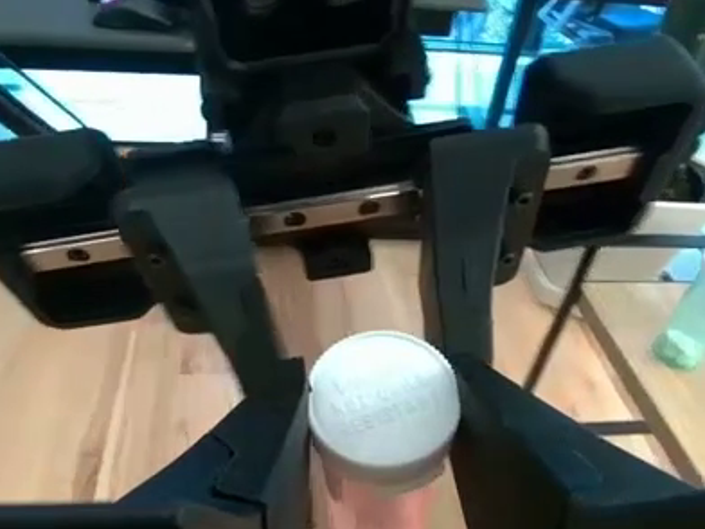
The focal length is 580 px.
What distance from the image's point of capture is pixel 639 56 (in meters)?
0.158

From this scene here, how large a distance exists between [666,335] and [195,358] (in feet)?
1.067

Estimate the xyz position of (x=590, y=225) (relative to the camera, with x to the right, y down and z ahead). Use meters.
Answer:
(0.068, -0.011, 0.169)

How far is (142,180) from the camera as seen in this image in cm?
14.3

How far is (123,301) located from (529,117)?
12.8 centimetres

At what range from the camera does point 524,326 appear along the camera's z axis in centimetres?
53.5

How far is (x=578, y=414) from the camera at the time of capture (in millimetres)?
462

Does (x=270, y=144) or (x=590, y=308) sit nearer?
(x=270, y=144)

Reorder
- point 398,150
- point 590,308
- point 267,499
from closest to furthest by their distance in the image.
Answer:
point 267,499 → point 398,150 → point 590,308

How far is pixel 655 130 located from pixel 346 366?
0.114 metres

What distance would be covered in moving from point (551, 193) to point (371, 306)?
0.367 metres

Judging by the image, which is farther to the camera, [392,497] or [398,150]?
[398,150]

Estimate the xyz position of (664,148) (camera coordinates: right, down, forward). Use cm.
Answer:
(8.2, -3.1, 15.8)

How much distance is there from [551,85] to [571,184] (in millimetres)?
28

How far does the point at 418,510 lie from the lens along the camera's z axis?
110 millimetres

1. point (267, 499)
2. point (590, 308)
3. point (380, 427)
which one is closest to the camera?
point (267, 499)

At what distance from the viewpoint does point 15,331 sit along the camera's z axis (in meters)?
0.452

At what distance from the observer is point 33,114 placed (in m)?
0.492

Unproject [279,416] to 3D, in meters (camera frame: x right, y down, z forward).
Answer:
(-0.010, 0.021, 0.079)

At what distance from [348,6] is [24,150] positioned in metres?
0.088

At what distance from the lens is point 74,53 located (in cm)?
80.2

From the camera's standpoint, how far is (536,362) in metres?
0.395

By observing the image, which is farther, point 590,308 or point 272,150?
point 590,308
